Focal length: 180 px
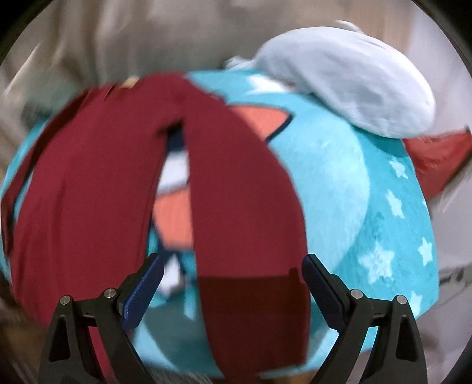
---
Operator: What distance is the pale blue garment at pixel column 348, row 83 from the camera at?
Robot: The camera is 173 mm from the pale blue garment at pixel column 348, row 83.
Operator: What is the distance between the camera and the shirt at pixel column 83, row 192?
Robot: The camera is 172 mm from the shirt at pixel column 83, row 192.
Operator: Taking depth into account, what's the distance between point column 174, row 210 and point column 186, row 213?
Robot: About 13 mm.
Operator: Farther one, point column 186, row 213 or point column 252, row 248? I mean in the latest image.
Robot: Point column 186, row 213 sits farther back.
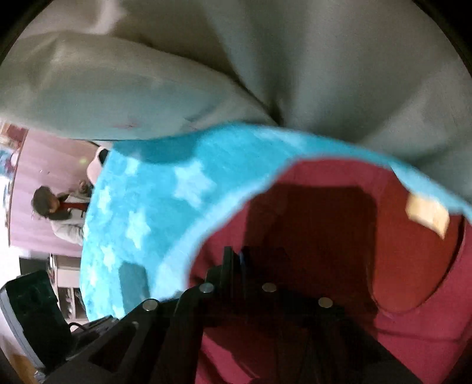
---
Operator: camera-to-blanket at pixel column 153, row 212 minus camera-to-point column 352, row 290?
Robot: 121 mm.
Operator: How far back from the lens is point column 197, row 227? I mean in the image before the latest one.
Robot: Point column 197, row 227 sits about 157 mm away.
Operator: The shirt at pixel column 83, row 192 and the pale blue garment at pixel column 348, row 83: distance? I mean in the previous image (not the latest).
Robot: 383 mm or so.
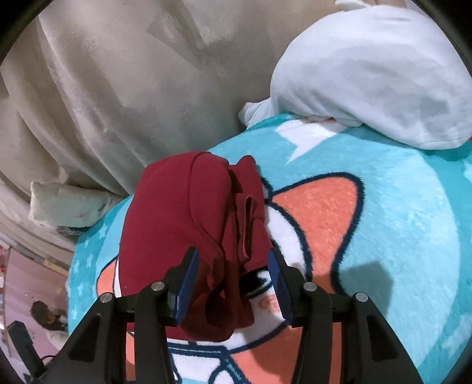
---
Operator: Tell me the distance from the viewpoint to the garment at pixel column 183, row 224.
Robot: Approximately 164 mm.
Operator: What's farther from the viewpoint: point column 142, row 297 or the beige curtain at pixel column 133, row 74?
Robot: Farther: the beige curtain at pixel column 133, row 74
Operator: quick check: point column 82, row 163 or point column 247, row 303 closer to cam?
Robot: That's point column 247, row 303.
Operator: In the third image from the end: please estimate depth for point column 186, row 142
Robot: It's about 197 mm away.
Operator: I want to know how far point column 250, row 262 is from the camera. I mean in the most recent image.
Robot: It's roughly 162 mm from the lens.
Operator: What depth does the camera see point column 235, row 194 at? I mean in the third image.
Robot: 195 mm.
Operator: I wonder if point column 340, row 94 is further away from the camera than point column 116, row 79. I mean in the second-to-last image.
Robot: Yes
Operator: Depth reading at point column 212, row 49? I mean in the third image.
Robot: Its depth is about 217 mm.
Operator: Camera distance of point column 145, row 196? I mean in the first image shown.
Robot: Roughly 173 mm.
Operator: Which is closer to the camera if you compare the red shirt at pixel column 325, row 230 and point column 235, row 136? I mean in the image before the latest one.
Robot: Closer: the red shirt at pixel column 325, row 230
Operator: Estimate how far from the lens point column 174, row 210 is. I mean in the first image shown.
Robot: Point column 174, row 210 sits about 167 mm away.
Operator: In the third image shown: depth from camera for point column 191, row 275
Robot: Roughly 91 mm.
